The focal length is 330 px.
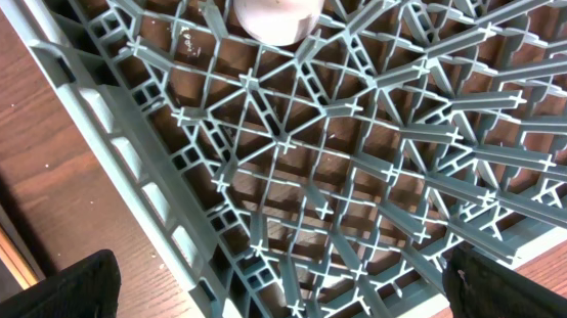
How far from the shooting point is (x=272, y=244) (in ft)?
1.071

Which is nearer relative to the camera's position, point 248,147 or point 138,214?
point 138,214

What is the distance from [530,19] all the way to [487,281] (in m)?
0.346

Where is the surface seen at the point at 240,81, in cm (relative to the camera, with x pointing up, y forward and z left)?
(6.9, 29.4, 3.9)

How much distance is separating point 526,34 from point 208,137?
306mm

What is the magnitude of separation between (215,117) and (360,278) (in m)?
0.206

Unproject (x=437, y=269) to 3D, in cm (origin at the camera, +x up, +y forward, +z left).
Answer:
(-10.2, 30.9, -14.2)

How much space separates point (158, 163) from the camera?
27.5cm

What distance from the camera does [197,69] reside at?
299mm

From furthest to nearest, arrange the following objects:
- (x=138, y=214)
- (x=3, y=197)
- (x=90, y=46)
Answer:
(x=3, y=197)
(x=90, y=46)
(x=138, y=214)

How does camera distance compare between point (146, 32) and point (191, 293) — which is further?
point (146, 32)

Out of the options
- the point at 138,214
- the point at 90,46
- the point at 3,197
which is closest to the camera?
the point at 138,214

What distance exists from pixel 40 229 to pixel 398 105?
36.2 centimetres

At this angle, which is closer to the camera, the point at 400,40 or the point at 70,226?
the point at 400,40

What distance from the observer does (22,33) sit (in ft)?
0.653

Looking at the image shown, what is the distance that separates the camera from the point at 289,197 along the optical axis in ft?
1.064

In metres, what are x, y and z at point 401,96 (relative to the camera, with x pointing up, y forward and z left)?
(0.058, 0.311, -0.110)

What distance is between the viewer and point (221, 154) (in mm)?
301

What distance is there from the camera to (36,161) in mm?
305

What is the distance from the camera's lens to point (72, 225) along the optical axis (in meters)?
0.315

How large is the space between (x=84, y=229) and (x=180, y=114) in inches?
5.97

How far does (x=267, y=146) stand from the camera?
30.2 centimetres

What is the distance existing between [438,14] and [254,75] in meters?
0.176
